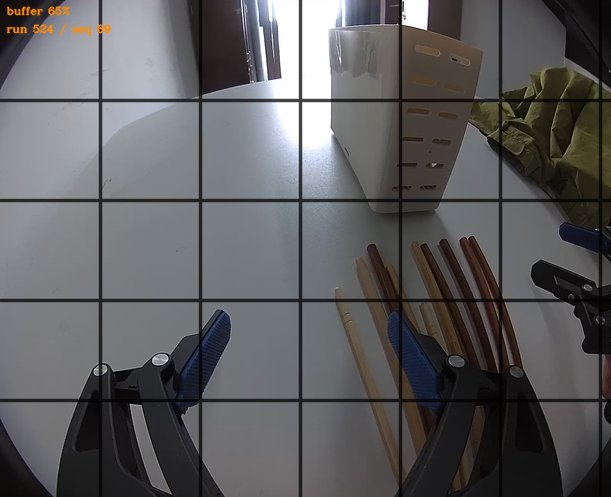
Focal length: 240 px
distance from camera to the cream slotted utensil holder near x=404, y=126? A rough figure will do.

around 5 in

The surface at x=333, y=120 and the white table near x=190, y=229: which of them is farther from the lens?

the surface at x=333, y=120

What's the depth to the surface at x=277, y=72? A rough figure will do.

around 95 in

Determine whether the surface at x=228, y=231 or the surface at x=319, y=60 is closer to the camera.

the surface at x=228, y=231

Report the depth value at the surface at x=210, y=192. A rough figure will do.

around 10 in

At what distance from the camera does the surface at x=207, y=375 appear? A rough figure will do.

around 3 in

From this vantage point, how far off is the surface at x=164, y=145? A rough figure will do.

around 14 in

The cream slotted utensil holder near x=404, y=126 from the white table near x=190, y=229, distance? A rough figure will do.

around 8 in

